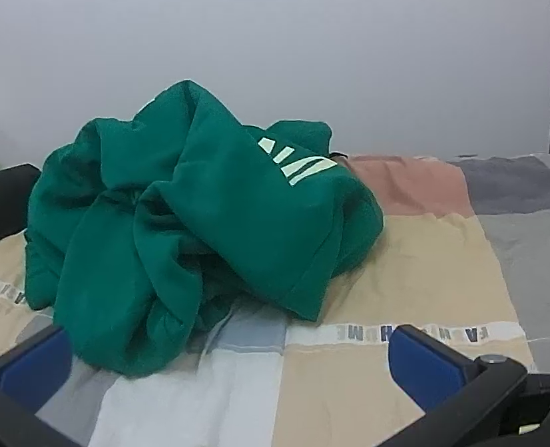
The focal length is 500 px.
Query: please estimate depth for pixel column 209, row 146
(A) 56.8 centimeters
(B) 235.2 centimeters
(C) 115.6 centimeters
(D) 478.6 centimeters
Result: (A)
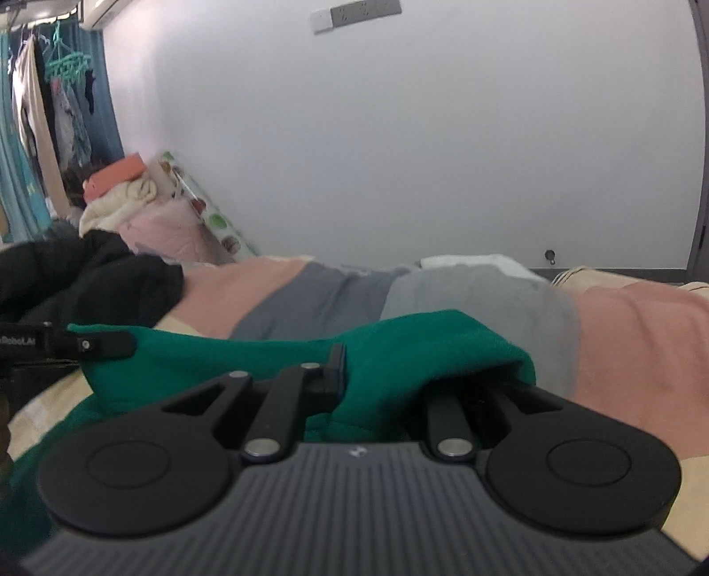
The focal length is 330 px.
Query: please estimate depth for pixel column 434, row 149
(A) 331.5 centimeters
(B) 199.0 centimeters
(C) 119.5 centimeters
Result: (C)
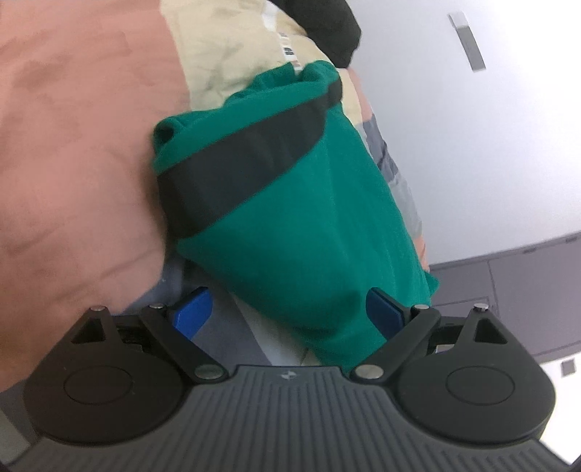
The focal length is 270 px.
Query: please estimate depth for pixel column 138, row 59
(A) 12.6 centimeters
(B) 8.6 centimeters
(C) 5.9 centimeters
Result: (A)
